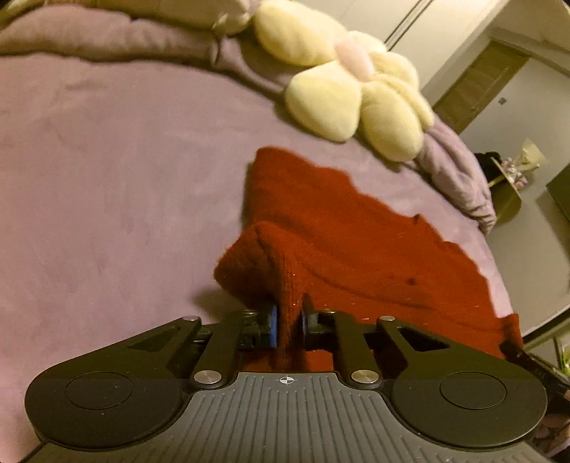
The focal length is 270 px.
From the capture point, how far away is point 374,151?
1.805 feet

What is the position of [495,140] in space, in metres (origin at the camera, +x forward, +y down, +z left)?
(1.882, -0.907, -2.068)

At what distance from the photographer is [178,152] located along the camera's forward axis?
0.920ft

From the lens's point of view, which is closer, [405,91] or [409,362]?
[409,362]

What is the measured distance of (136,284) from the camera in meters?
0.183

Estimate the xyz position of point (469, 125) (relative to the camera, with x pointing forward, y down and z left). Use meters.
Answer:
(2.251, -1.194, -2.057)

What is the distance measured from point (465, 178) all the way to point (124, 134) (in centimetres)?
77.4

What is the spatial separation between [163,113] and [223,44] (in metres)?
0.222

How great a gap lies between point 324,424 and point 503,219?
231.7cm

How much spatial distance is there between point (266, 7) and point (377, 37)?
1.607m

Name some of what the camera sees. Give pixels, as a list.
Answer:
- red knitted garment (356,246)

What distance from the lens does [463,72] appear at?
7.127 ft

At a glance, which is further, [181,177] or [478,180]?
[478,180]

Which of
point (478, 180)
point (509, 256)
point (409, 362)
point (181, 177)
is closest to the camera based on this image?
point (409, 362)

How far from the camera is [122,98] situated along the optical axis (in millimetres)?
281

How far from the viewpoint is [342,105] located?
1.496 feet

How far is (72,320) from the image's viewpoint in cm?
13.7

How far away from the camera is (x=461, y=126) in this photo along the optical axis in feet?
7.603
